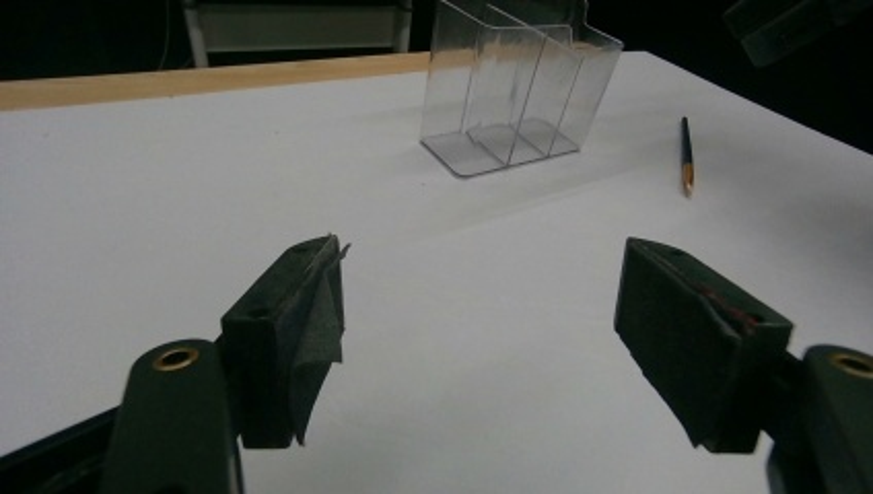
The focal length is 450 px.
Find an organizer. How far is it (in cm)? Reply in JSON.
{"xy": [515, 93], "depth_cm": 28.7}
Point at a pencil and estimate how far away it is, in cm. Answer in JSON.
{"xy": [686, 155], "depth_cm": 38.2}
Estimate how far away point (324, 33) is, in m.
1.631
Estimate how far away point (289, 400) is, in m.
0.072
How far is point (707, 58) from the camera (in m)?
0.792
